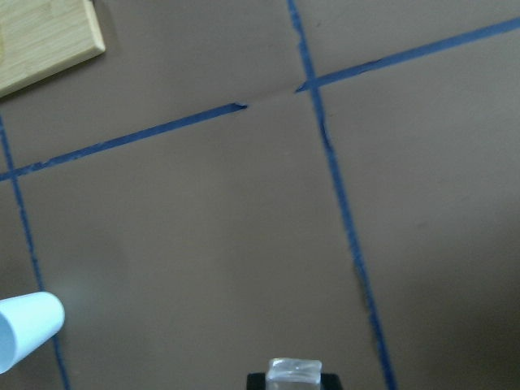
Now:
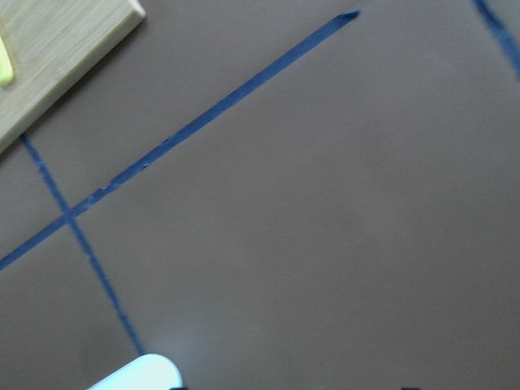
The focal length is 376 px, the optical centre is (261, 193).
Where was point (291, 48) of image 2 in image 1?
[198, 112]
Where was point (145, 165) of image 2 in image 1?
[77, 157]
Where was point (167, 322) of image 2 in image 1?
[63, 272]
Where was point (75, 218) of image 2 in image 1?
[17, 177]
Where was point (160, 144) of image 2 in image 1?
[91, 146]
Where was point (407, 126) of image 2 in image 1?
[256, 193]
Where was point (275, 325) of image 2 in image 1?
[136, 297]
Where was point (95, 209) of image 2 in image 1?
[33, 176]
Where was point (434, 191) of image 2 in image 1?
[260, 242]
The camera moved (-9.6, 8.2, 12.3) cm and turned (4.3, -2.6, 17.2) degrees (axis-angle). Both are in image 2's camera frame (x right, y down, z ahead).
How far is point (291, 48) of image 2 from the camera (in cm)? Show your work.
In image 1: (198, 112)
Lens distortion: small
Corrected for the turn = (198, 112) rotated by (-4.3, 2.6, -17.2) degrees = (199, 160)
Parallax in y = 160 - 48 = 112 px
Pixels from centre = 160 - 193 = -33 px
Depth = (focal length × move down - pixels from centre × move ahead) / parallax = (376 × 8.2 - (-33) × 12.3) / 112 = (3083.2 - (-405.9)) / 112 = 3489.1 / 112 = 31.2 cm
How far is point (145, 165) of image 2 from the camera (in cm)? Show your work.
In image 1: (77, 157)
Lens distortion: small
Corrected for the turn = (77, 157) rotated by (-4.3, 2.6, -17.2) degrees = (99, 238)
Parallax in y = 238 - 165 = 73 px
Pixels from centre = 238 - 193 = 45 px
Depth = (focal length × move down - pixels from centre × move ahead) / parallax = (376 × 8.2 - 45 × 12.3) / 73 = (3083.2 - 553.5) / 73 = 2529.7 / 73 = 34.7 cm
